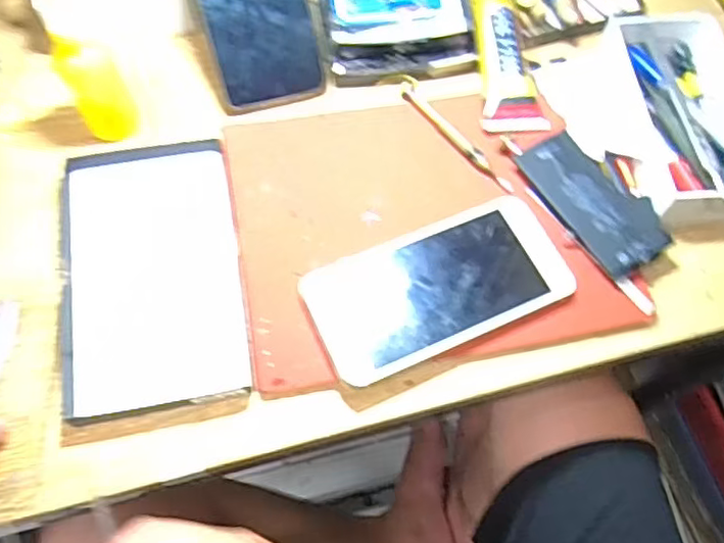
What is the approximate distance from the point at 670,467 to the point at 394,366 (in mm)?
870

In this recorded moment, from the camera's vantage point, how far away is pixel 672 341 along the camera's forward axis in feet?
1.31

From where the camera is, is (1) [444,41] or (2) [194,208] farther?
(2) [194,208]

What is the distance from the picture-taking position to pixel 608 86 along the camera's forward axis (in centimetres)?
45.3

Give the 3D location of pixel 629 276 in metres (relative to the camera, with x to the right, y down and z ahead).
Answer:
(0.171, 0.003, 0.401)

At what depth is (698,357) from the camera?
2.027 ft

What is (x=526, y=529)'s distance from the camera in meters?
0.45

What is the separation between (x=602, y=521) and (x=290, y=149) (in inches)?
13.07

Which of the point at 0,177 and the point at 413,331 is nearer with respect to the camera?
the point at 413,331

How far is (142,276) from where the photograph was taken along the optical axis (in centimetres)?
51.5

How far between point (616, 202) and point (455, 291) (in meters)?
0.13

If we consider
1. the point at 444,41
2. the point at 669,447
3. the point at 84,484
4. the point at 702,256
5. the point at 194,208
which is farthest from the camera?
the point at 669,447

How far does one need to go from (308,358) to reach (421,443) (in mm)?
556

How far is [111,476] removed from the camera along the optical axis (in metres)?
0.36

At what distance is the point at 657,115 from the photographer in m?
0.44

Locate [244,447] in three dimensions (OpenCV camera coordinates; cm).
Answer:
(-6.6, 10.0, 36.5)

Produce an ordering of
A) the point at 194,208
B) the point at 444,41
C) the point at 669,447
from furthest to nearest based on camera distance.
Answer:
1. the point at 669,447
2. the point at 194,208
3. the point at 444,41

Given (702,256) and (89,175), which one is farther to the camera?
(89,175)

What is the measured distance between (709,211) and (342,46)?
0.931 ft

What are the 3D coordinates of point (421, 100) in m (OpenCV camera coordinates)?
(0.043, -0.123, 0.458)

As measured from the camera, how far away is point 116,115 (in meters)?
0.43

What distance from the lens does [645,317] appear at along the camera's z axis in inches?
15.63
